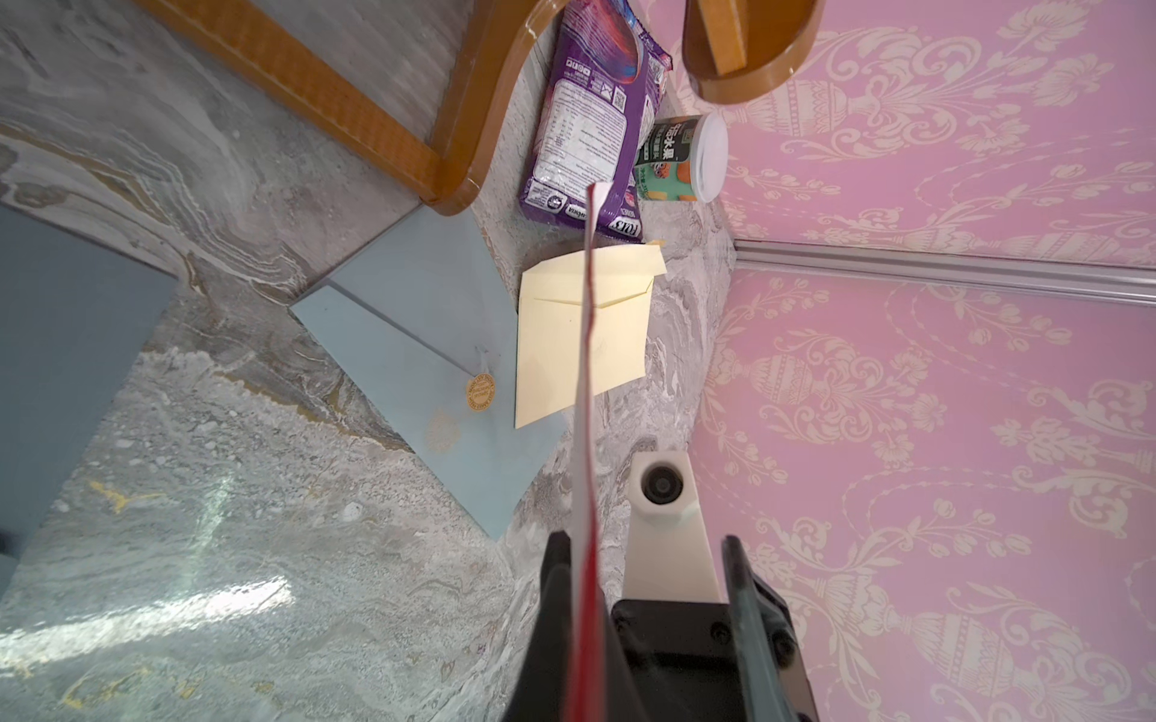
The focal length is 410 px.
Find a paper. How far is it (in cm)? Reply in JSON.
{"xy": [411, 317], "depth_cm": 22.6}
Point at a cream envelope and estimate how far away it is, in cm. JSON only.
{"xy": [543, 342], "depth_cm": 32.5}
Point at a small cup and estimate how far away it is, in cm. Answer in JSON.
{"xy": [680, 166], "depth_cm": 34.8}
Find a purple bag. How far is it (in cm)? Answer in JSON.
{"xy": [607, 76], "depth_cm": 27.5}
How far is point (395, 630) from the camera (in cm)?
25.9
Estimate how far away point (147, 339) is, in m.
0.14
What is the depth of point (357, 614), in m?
0.23
